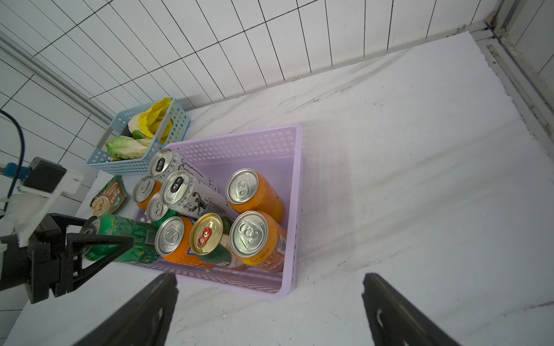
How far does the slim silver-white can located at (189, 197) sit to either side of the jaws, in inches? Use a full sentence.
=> The off-center distance of the slim silver-white can located at (189, 197) from the gripper centerline is 5 in to the left.
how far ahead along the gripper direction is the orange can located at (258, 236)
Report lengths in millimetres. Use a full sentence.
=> The approach depth from the fingertips to the orange can located at (258, 236) is about 119 mm.
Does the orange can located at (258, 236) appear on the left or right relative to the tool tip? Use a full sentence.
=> To bring the tool in line with the orange can located at (258, 236), nudge it left.
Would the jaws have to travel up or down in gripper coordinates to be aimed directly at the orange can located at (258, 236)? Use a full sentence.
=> In the end effector's frame, pointing straight at the orange can located at (258, 236) requires the gripper to move down.
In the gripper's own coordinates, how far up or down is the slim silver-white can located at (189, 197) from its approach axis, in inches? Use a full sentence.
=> The up/down offset of the slim silver-white can located at (189, 197) from the tool axis, in the tool frame, is 3 in down.
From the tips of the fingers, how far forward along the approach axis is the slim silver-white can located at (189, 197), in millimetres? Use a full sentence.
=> Measured along the approach axis, the fingertips are short of the slim silver-white can located at (189, 197) by 174 mm.
